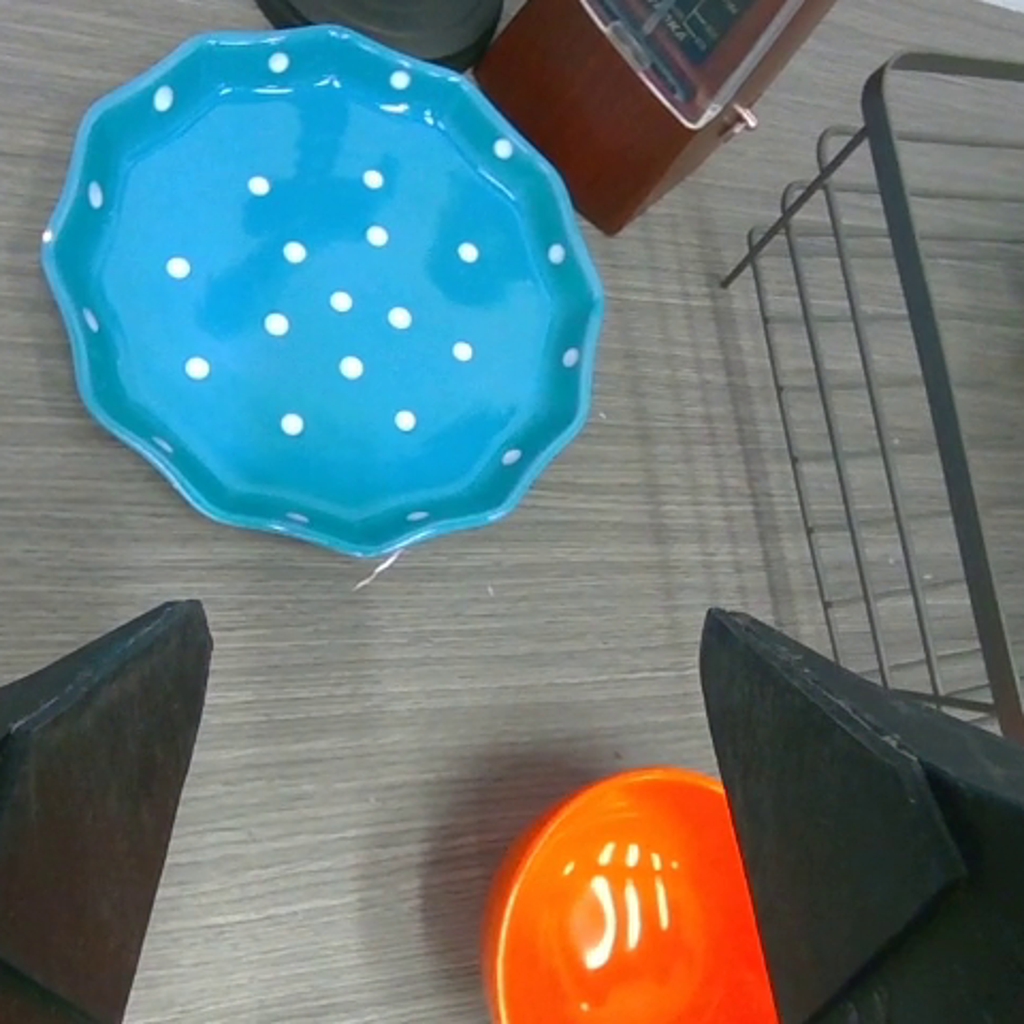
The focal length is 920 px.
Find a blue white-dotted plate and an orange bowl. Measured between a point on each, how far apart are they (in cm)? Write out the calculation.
Blue white-dotted plate: at (323, 280), depth ≈ 33.5 cm
Orange bowl: at (617, 907), depth ≈ 30.4 cm
Gap across the image ≈ 23.8 cm
Depth gap = 33.5 − 30.4 = 3.1 cm
Total distance = √(gap across the image² + depth gap²) = √(23.8² + 3.1²) = 24.0 cm
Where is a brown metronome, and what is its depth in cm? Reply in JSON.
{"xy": [651, 109], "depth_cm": 33.9}
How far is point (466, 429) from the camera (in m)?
0.341
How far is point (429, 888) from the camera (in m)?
0.313
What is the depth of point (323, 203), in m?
0.341
